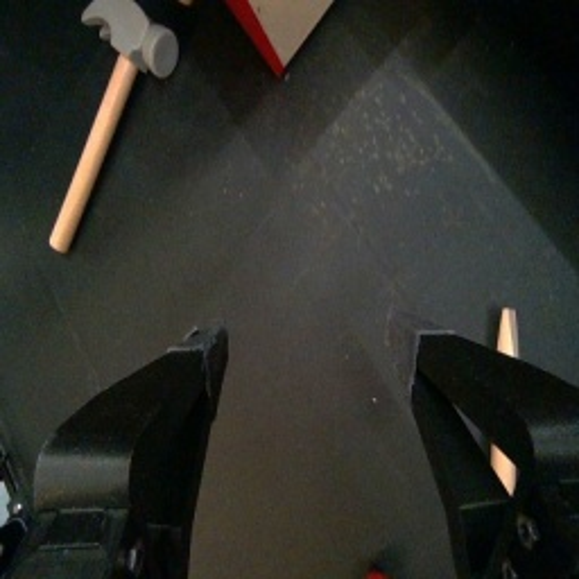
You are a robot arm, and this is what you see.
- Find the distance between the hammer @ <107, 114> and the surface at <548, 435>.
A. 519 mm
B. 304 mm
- B
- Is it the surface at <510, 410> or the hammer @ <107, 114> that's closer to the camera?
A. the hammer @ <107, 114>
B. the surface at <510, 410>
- B
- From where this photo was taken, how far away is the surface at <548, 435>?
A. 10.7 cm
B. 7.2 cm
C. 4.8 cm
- B
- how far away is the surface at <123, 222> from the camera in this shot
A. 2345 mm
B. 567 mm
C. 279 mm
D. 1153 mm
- C
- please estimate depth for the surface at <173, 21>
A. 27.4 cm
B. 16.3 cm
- A
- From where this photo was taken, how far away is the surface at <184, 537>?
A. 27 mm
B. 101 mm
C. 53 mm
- B
